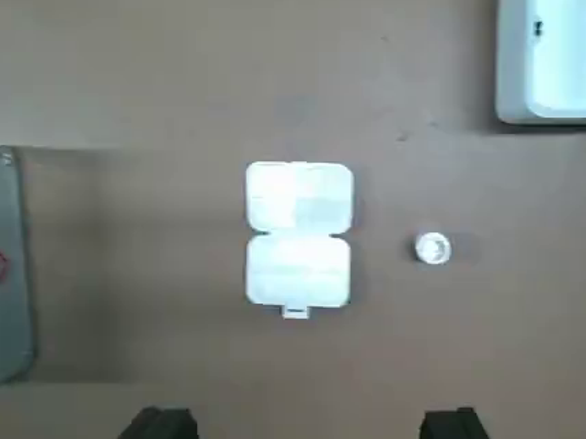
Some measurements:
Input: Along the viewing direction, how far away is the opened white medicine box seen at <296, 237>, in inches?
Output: 22.7 in.
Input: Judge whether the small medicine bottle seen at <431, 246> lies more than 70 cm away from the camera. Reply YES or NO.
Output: NO.
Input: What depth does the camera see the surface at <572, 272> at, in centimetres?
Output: 55.4 cm.
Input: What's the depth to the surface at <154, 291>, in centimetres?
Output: 61.7 cm.
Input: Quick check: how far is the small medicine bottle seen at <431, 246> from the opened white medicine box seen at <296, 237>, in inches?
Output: 5.7 in.
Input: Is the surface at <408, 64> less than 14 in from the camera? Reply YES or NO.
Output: NO.
